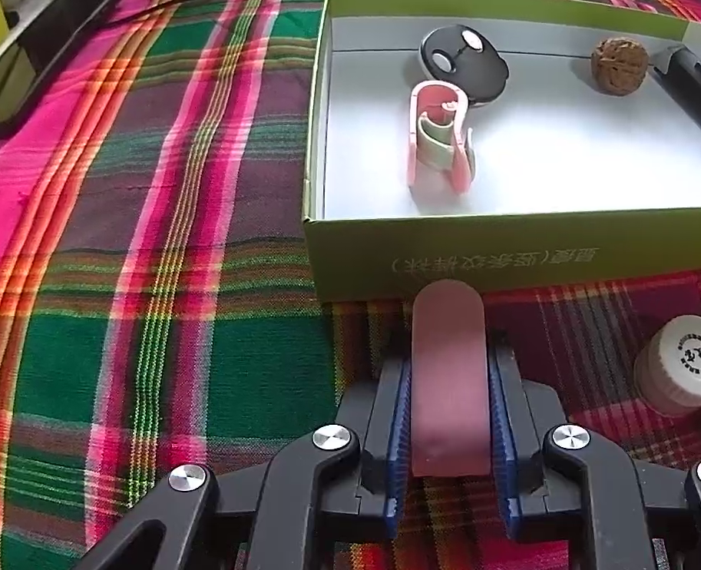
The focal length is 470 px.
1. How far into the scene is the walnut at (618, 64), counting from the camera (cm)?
17.6 cm
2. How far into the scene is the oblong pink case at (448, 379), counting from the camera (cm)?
10.3 cm
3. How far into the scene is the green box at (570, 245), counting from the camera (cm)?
11.8 cm
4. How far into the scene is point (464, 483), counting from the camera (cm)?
11.1 cm
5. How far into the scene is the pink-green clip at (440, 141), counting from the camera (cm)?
16.0 cm
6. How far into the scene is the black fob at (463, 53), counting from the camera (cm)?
17.7 cm
